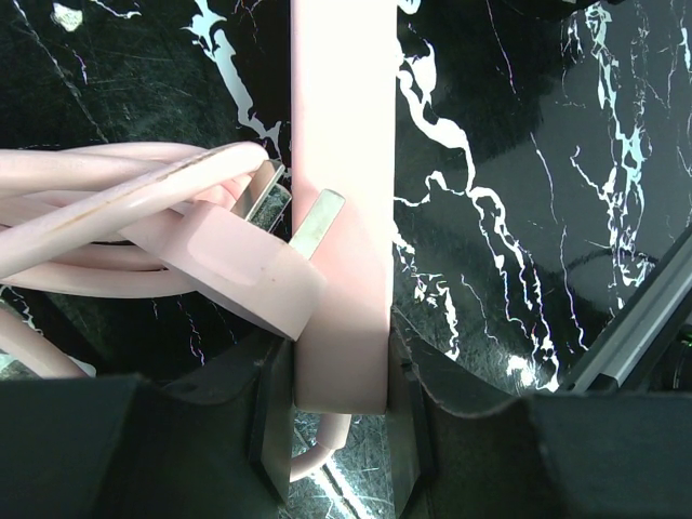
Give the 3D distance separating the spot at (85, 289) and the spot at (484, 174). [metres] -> 0.169 m
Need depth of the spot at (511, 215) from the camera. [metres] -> 0.214 m
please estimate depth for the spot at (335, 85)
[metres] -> 0.114 m
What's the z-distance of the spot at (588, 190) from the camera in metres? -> 0.250 m
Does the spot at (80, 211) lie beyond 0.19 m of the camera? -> nope
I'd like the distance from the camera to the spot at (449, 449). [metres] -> 0.057 m
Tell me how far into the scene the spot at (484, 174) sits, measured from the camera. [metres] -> 0.200 m
